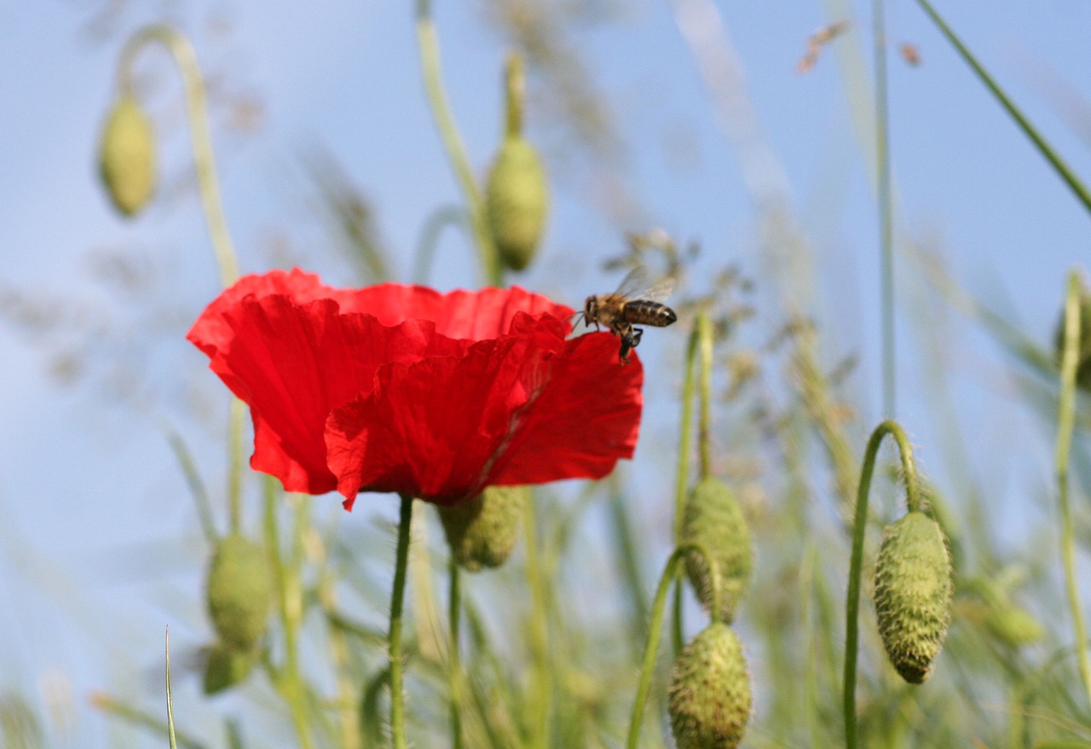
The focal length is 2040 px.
farther target (the fuzzy green seed pod located at (912,594), the drooping flower bud located at (516,182))	The drooping flower bud
Euclidean distance the drooping flower bud located at (516,182) to the spot at pixel (475,449)	0.112 metres
depth at the bee located at (631,309)	0.302 metres
the red poppy flower located at (417,387) observed depth	0.258 metres
est. distance the bee located at (631,309) to the red poppy flower located at (417,387)	0.054 metres
sensor-to-spot at pixel (475,449) distance	0.267 metres
camera depth of the spot at pixel (563,370)	0.269 metres
